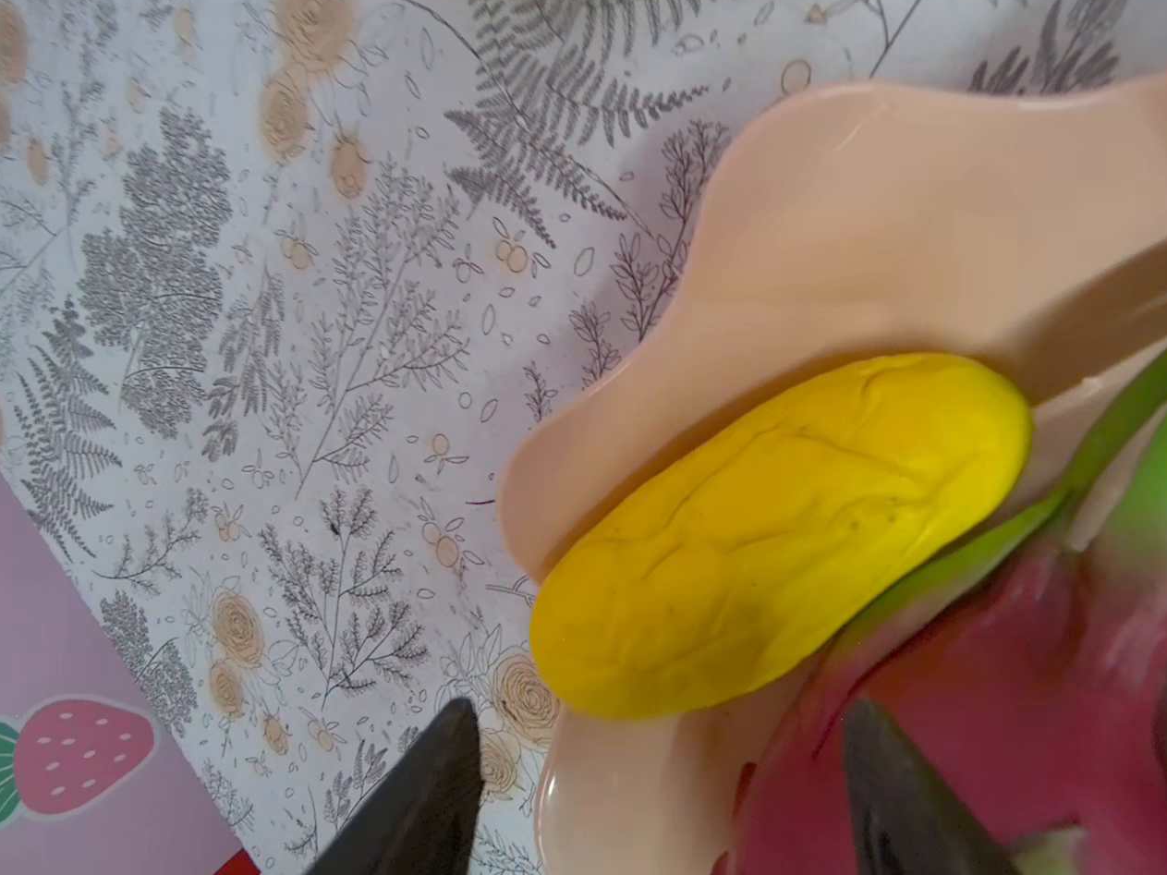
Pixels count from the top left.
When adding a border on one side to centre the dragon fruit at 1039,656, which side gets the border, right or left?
right
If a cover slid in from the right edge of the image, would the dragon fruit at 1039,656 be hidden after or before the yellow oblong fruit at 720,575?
before
